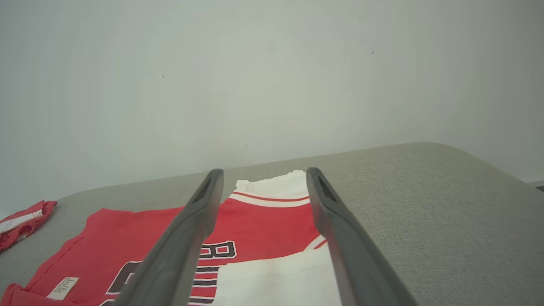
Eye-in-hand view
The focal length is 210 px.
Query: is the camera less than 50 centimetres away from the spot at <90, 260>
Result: yes
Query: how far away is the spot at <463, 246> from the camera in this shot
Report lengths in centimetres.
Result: Looks like 21.1 centimetres.
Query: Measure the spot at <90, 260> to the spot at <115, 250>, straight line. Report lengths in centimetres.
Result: 3.5 centimetres
